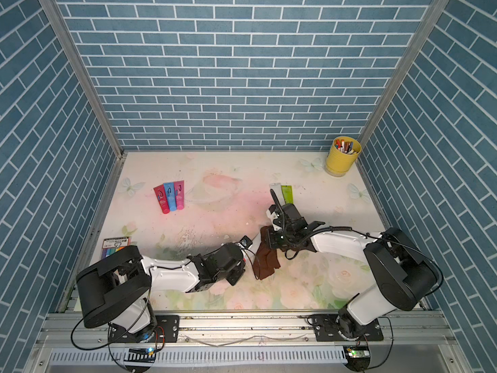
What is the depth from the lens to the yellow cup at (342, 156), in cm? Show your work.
Opposite edges: (328, 152), (355, 161)
Physical span: about 11.7 cm
Span in pixels = sqrt((355 - 328)^2 + (161 - 152)^2) = 28 px
Focal length: about 250 px
Distance = focal length * physical span / span in pixels = 250 * 11.7 / 28 = 104.5 cm
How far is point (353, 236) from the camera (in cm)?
56.1
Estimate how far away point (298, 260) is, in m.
0.893
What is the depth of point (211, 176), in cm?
114.0
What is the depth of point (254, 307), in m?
0.795
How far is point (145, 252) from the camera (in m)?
0.911
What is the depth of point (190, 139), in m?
1.216
